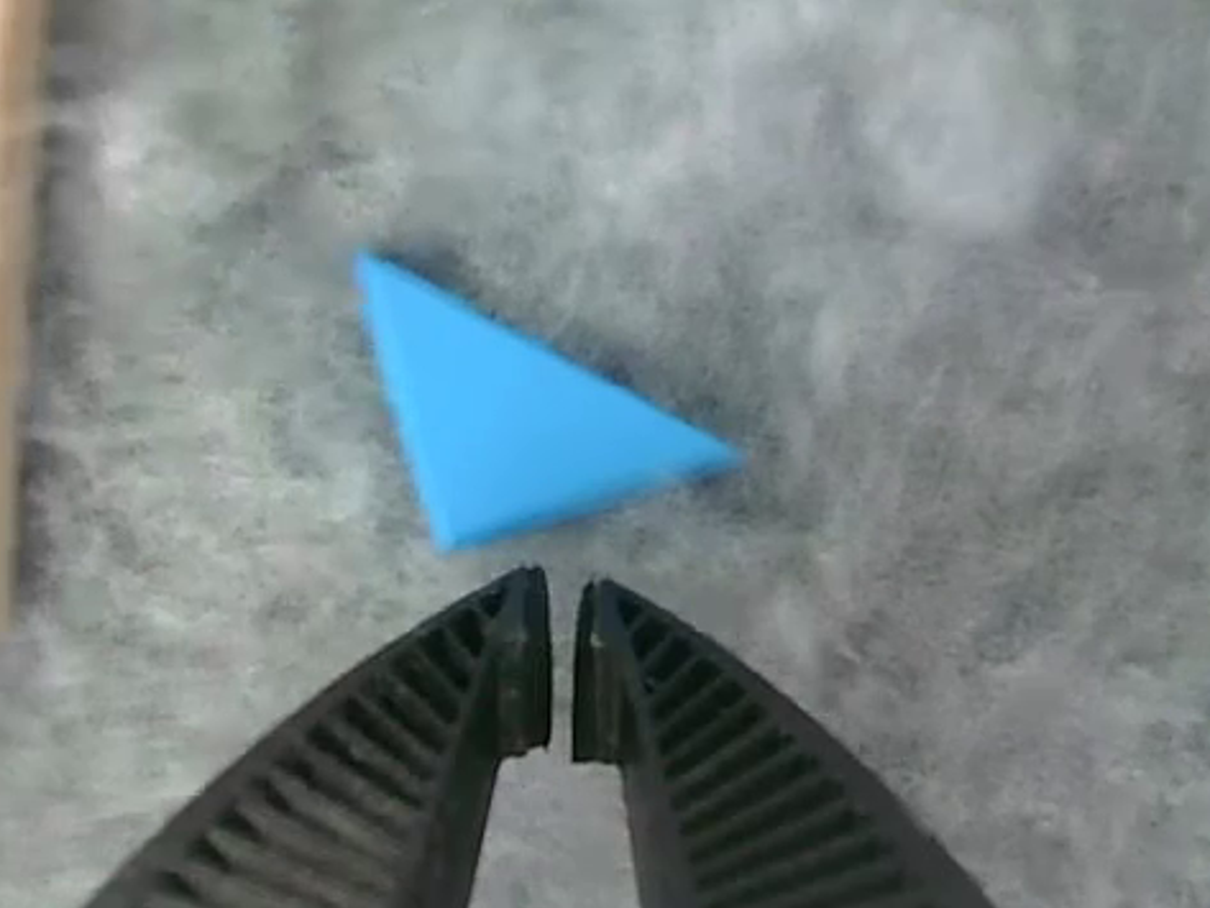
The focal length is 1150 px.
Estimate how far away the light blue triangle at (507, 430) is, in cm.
12.1
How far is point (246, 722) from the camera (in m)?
0.133
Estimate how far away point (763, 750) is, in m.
0.102
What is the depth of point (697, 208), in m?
0.130
